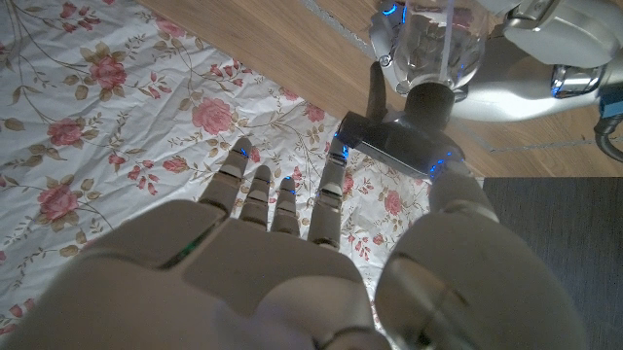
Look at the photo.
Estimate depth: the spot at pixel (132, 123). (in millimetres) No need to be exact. about 433 mm
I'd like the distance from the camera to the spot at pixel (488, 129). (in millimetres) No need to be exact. about 487 mm
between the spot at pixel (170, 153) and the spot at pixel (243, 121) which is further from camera the spot at pixel (243, 121)
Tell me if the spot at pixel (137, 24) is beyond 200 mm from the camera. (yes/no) yes
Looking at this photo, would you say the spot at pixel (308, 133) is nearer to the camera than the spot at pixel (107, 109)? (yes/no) no
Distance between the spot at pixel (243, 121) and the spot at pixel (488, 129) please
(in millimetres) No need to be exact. about 564 mm
